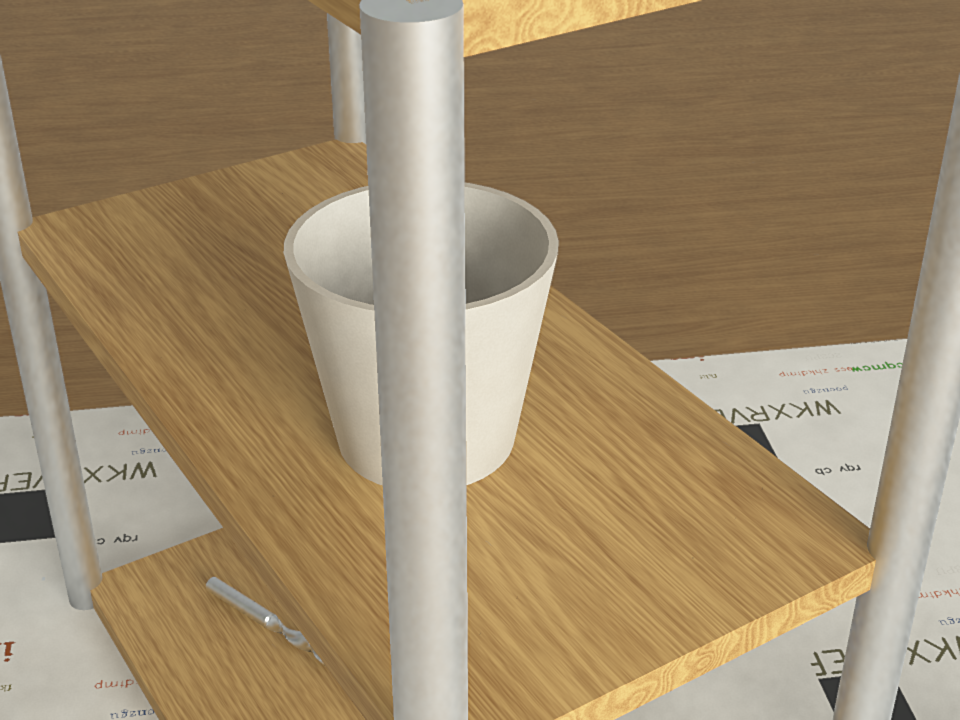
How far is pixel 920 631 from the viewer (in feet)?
2.384

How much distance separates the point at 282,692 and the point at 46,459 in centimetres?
15.8

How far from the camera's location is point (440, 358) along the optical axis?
290mm

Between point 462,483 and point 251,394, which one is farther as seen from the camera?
point 251,394

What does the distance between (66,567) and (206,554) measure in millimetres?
72

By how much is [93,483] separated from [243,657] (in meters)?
0.185

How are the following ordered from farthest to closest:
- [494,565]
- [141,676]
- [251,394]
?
[141,676] > [251,394] > [494,565]

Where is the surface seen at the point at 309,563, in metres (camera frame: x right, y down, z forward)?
(-0.052, 0.063, 0.442)

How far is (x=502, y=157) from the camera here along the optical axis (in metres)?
2.928

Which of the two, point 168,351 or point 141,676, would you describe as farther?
point 141,676

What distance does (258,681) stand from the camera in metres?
0.682

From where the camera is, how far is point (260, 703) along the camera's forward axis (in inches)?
26.38

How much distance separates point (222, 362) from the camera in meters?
0.534

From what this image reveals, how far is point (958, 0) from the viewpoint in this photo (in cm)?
369.1

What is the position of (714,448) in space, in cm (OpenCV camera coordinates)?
(8.0, 3.0, 49.1)

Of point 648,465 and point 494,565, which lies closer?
point 494,565

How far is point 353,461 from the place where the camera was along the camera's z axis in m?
0.477

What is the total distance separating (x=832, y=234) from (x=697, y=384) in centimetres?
184.0

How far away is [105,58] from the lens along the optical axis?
11.045ft

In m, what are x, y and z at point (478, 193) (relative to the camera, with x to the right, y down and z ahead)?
(-0.001, -0.056, 0.484)

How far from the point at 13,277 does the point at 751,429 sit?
1.463 feet

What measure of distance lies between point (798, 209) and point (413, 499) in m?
2.529

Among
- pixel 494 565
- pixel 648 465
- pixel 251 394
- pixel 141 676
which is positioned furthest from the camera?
pixel 141 676
